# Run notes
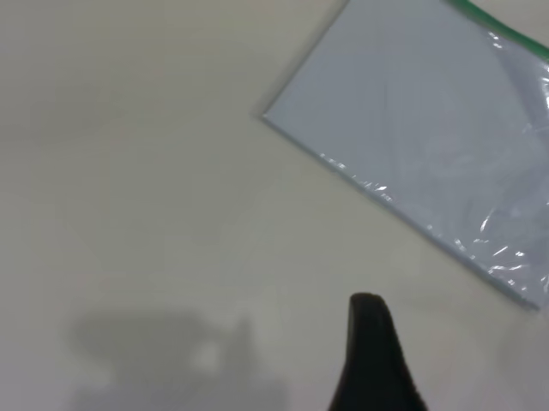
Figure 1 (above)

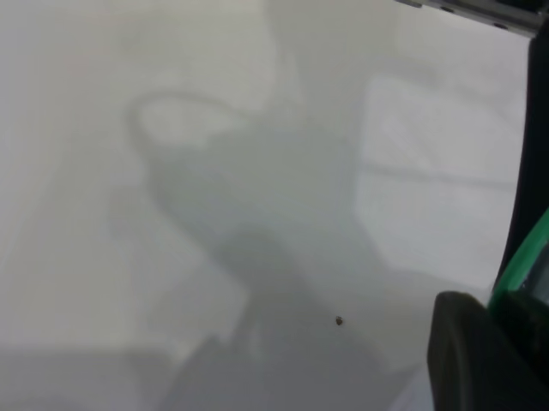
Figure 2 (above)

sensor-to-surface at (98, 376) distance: 25 centimeters
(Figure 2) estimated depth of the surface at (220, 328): 28 centimeters
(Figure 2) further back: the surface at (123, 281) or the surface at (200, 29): the surface at (200, 29)
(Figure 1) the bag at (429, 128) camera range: 52 centimeters
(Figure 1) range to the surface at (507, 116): 54 centimeters
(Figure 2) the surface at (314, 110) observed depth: 35 centimeters
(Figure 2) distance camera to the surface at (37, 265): 26 centimeters
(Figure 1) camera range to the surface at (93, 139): 45 centimeters
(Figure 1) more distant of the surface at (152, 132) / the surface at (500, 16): the surface at (500, 16)
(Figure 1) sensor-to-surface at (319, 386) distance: 43 centimeters
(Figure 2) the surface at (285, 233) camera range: 31 centimeters
